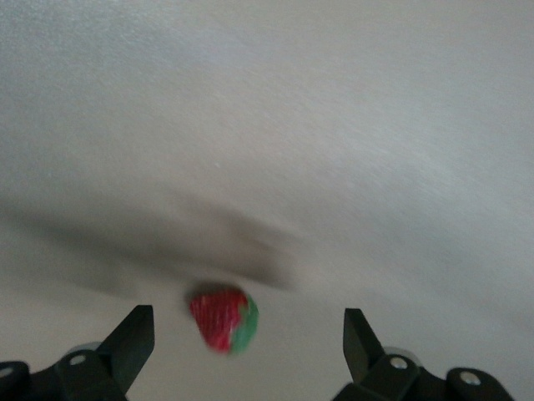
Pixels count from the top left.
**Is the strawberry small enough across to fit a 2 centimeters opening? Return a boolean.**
false

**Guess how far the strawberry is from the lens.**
16.6 centimeters

